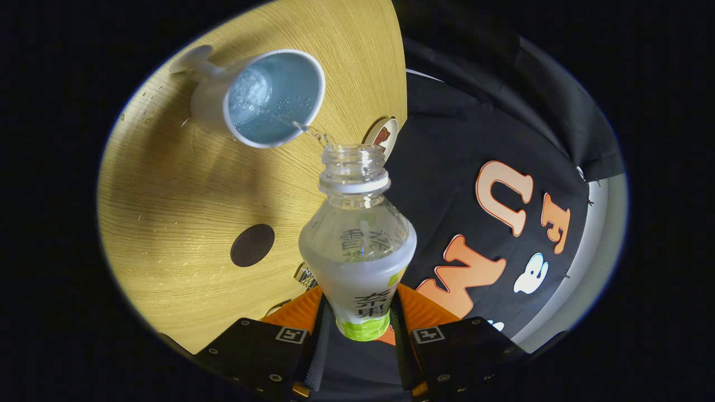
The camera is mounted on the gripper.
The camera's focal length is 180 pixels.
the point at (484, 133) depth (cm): 63.1
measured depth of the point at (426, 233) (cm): 60.1
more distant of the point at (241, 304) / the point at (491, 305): point at (491, 305)
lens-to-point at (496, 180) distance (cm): 58.8
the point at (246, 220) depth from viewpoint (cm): 24.5
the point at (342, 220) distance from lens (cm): 8.1
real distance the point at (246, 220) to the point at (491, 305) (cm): 86.6
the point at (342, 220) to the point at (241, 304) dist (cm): 44.6
